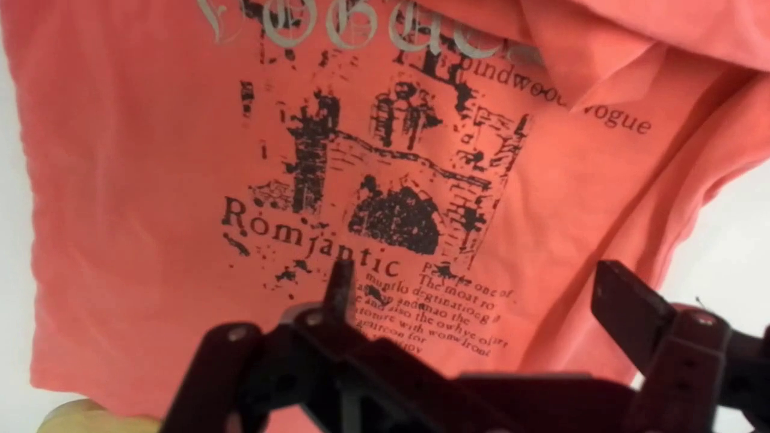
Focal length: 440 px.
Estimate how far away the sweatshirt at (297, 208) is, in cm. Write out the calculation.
Physical size ≈ 35.8 cm
Edge pixels: (33, 208), (701, 208)
Apparent size = 701 - 33 = 668 px
Distance from the camera = focal length * physical size / apparent size = 440 * 35.8 / 668 = 23.6 cm
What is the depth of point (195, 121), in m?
0.216
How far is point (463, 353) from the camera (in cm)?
27.9
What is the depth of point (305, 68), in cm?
20.0
